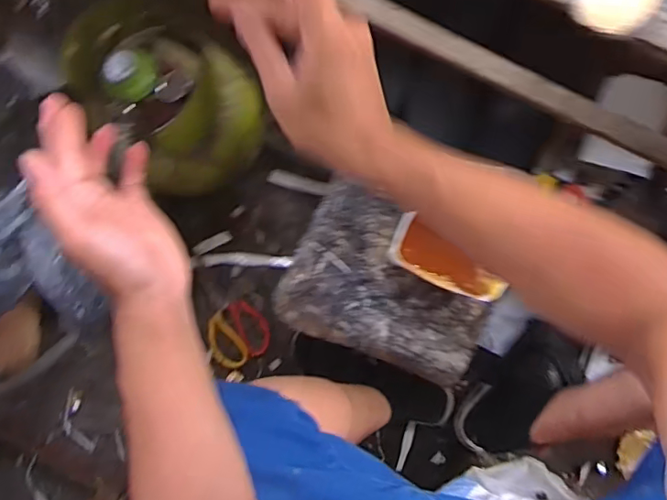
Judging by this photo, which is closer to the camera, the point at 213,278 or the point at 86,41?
the point at 86,41

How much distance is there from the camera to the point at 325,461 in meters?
0.474

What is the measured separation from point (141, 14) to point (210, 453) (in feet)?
2.001

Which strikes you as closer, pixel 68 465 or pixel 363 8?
pixel 363 8

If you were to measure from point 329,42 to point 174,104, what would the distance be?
39.6 centimetres

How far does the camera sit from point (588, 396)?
0.712 m

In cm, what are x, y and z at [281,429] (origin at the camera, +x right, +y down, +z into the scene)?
(-4.5, 15.6, 46.7)

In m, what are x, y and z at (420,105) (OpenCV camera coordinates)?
(0.130, -0.217, 0.803)

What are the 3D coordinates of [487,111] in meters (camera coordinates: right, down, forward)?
(0.231, -0.207, 0.799)

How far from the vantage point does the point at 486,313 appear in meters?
0.649

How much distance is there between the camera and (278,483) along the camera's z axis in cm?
42.4

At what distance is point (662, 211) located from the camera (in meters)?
0.778

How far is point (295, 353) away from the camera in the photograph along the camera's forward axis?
92.6cm

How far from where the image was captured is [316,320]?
0.660 m

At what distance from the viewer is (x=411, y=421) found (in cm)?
91.5

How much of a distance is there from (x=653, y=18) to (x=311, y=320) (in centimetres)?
45.6

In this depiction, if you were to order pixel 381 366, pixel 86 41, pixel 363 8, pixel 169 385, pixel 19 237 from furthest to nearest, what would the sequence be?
pixel 381 366
pixel 19 237
pixel 86 41
pixel 363 8
pixel 169 385

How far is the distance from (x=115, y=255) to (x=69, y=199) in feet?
0.154

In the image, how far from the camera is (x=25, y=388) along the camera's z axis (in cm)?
87.6

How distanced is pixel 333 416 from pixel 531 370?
40.6 centimetres

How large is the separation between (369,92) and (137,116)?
43.6 cm

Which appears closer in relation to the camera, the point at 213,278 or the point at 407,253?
the point at 407,253

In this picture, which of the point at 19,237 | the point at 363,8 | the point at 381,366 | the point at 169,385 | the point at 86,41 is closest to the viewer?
the point at 169,385
